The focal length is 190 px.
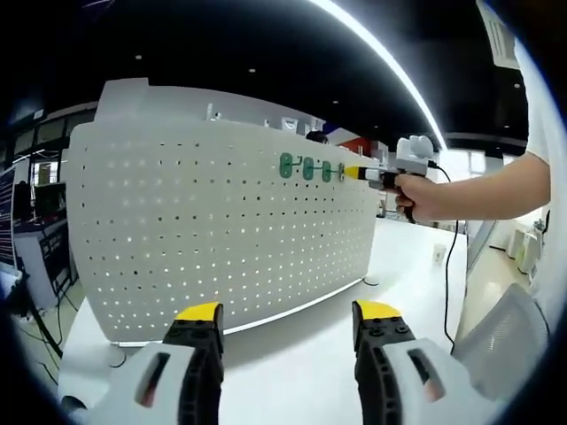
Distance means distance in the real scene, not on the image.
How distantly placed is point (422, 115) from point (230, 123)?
4333mm

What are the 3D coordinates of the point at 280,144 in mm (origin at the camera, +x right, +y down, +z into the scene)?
(-10, -124, 306)

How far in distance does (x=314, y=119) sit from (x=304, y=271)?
314.9cm

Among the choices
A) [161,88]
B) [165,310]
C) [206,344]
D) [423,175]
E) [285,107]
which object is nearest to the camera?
[206,344]

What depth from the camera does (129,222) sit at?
190 millimetres

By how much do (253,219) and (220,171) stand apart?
94mm

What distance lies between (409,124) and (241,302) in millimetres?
4730

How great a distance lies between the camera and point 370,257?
2.498 feet

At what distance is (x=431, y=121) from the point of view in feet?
8.118

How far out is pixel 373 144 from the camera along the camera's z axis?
13.799 ft

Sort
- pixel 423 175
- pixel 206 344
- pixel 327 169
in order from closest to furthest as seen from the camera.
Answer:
pixel 206 344
pixel 423 175
pixel 327 169

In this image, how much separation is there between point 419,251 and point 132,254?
1.132 m

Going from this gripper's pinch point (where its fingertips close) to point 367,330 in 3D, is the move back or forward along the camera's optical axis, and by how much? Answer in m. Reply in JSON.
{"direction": "back", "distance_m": 0.048}

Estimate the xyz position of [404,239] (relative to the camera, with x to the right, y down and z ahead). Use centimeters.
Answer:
(78.8, 15.2, 106.5)

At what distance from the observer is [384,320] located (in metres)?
0.081

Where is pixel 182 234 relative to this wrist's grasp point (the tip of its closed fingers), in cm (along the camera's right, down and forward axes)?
(-14.6, -2.5, 11.4)

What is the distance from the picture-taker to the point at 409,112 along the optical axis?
2.735 m

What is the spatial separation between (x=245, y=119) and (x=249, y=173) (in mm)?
2911

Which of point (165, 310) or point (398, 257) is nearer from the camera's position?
point (165, 310)

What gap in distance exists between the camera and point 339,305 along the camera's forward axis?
42.4 cm

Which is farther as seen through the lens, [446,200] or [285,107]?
[285,107]

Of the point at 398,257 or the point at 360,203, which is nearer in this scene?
the point at 360,203

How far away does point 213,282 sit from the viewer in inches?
10.85

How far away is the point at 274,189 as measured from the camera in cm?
31.4

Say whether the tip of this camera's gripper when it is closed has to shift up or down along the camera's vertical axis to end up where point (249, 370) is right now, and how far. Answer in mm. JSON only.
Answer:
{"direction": "down", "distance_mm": 195}

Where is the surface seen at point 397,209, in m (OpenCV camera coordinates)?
(0.226, -0.015, 0.333)

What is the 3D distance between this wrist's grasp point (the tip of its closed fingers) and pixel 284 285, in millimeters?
257
